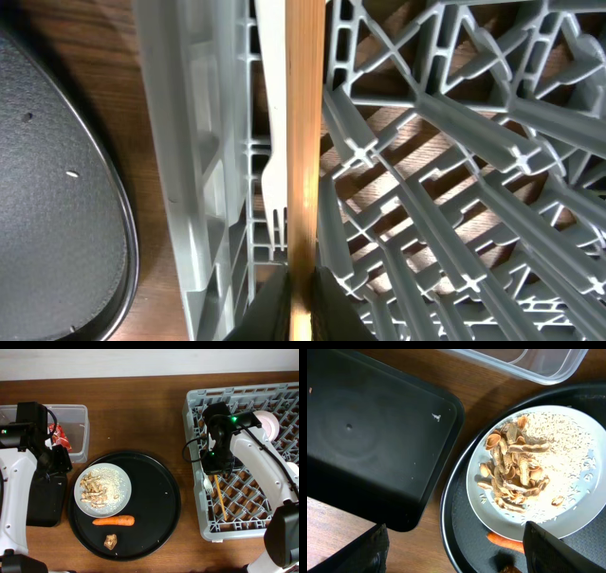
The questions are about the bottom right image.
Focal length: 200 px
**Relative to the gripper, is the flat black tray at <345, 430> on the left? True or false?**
True

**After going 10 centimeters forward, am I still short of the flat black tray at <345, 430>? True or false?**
True

